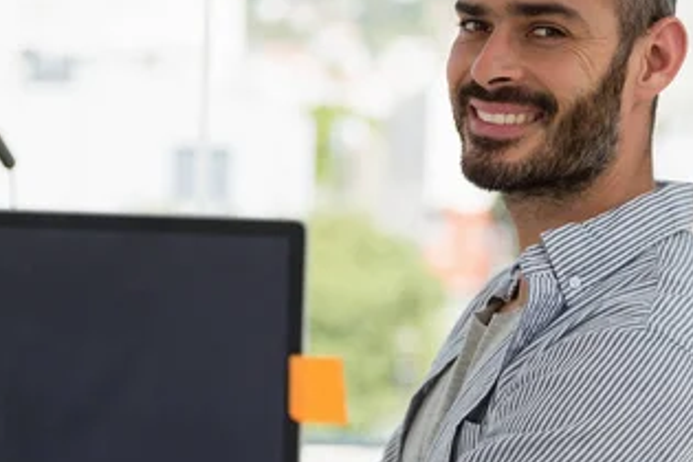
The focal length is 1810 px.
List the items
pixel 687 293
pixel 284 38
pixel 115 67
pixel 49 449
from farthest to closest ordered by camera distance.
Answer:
pixel 284 38
pixel 115 67
pixel 49 449
pixel 687 293

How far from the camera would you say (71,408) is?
7.71 feet

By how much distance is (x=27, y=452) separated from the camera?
2.34 m

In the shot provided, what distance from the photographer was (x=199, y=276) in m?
2.37

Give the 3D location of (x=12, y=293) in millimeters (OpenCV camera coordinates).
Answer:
(-440, 82, 2363)

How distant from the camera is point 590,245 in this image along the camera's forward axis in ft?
4.46

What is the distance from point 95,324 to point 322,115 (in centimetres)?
791

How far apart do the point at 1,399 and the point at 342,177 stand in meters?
8.21

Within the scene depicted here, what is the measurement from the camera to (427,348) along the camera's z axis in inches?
463

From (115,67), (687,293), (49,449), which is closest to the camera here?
(687,293)

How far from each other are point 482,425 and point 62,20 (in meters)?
3.06

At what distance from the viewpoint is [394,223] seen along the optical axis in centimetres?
1082

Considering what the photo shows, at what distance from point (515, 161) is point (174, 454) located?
3.50 feet

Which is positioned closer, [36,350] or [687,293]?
[687,293]

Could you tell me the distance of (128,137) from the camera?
4810mm

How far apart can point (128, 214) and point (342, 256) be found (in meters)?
8.89

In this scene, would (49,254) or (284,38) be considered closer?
(49,254)

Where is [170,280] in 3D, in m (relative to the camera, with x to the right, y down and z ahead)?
(-0.23, 0.07, 2.37)

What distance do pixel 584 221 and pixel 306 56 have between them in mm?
7785

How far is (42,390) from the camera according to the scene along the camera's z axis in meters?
2.35

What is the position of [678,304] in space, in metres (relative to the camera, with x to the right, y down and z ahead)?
(0.23, 0.05, 1.28)

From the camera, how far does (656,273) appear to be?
1322 mm
